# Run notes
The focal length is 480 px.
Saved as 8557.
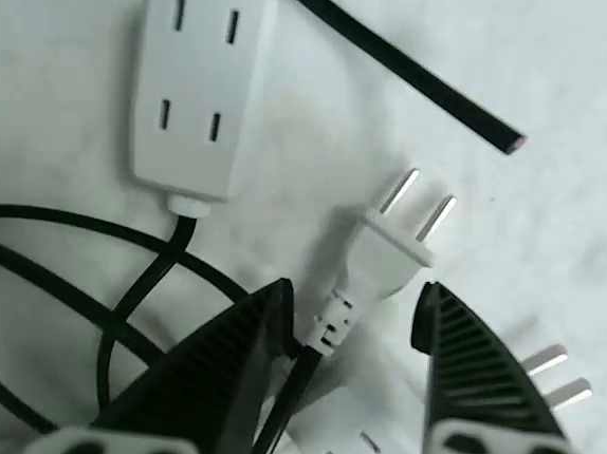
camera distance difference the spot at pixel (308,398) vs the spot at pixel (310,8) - 0.023 metres
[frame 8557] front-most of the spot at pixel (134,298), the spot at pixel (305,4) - the spot at pixel (305,4)
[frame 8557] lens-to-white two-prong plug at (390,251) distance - 0.129 metres
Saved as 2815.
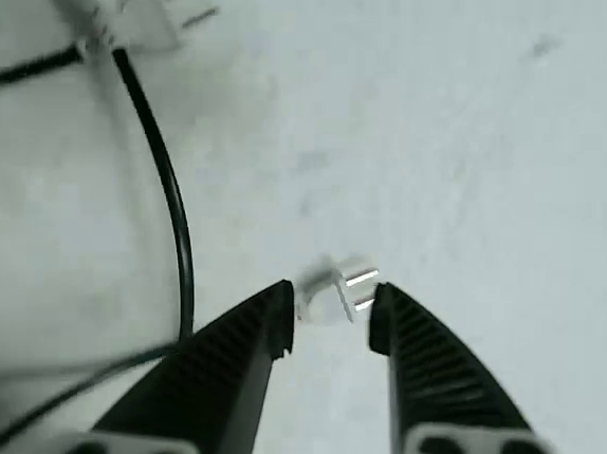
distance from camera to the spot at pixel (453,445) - 0.075 metres
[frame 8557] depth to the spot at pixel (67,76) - 0.138 metres
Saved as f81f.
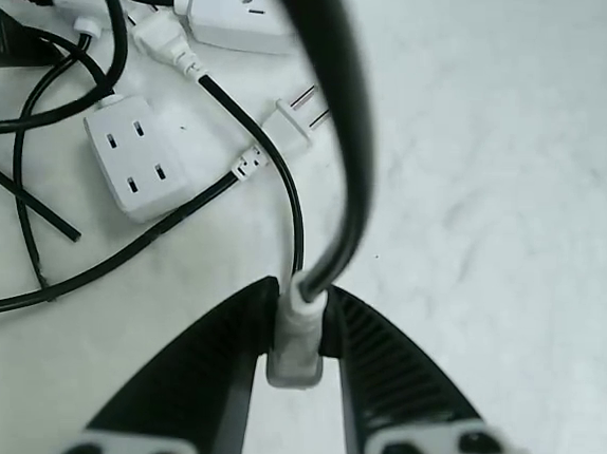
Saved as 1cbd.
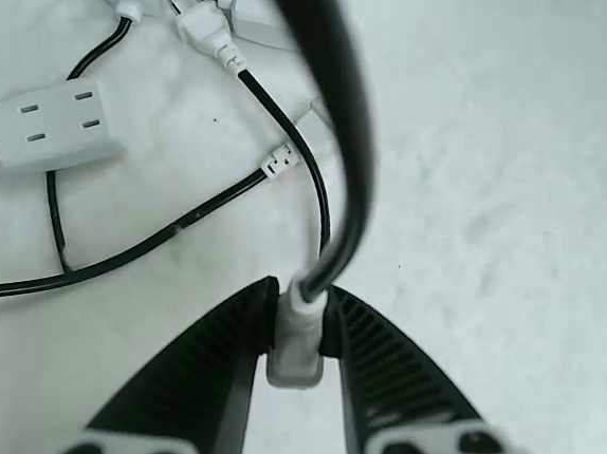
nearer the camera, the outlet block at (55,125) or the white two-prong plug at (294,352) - the white two-prong plug
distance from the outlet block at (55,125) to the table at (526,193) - 0.201 metres
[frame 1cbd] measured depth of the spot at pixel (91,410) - 0.197 metres
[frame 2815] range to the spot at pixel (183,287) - 0.194 metres
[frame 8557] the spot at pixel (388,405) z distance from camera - 0.149 metres
